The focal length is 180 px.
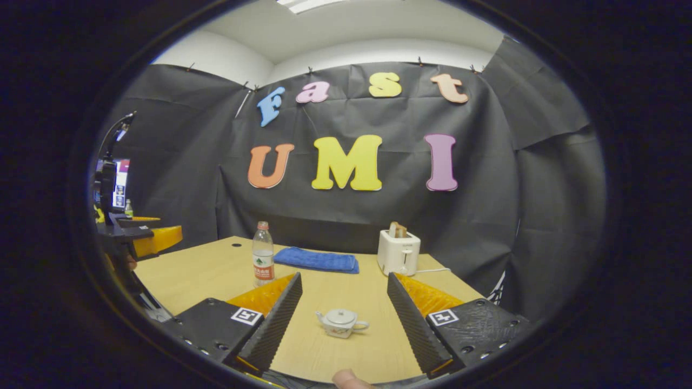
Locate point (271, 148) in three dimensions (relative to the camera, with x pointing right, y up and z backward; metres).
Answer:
(-0.405, 0.406, -0.922)

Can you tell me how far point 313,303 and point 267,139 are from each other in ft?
3.30

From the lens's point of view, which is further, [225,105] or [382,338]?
[225,105]

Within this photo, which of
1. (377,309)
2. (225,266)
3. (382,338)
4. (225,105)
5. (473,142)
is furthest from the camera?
(225,105)

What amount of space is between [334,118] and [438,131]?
21.01 inches

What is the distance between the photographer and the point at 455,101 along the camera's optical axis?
0.62 m

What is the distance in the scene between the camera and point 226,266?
0.56 metres

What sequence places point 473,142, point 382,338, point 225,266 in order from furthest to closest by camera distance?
point 473,142 > point 225,266 > point 382,338

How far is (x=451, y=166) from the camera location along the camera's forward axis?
67.8 centimetres

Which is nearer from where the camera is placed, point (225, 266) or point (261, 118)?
point (225, 266)

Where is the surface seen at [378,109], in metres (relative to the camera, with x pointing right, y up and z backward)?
(0.193, 0.589, -0.773)

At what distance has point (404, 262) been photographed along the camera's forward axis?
1.932 ft

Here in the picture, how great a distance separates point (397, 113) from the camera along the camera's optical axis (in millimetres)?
747

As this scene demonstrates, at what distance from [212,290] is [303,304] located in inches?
10.96

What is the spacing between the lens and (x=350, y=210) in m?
0.84

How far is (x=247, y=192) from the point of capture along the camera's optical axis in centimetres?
94.9

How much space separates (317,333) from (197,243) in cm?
104.0

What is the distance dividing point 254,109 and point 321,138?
67.0 cm

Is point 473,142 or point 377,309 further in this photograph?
point 473,142

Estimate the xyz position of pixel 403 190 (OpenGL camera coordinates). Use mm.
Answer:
(276, 102, -759)

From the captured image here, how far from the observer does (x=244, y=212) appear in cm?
96.5

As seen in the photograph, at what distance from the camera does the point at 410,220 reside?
30.77 inches

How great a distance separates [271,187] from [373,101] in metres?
0.77
